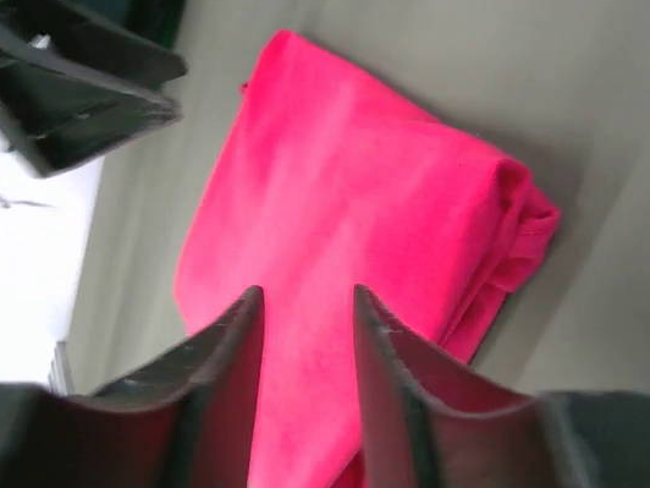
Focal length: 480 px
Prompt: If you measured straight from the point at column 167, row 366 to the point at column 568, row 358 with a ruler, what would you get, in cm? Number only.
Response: 13.4

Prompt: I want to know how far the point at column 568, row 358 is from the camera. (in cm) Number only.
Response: 16.1

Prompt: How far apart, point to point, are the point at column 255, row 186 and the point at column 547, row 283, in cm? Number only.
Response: 17.7

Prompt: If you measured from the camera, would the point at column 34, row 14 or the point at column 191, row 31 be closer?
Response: point at column 34, row 14

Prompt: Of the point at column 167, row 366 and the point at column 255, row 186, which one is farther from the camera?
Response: point at column 255, row 186

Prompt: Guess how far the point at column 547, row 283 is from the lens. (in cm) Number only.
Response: 16.8

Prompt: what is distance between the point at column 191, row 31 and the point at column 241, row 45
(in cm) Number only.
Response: 13.1

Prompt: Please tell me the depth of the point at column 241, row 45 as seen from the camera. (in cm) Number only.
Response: 37.7

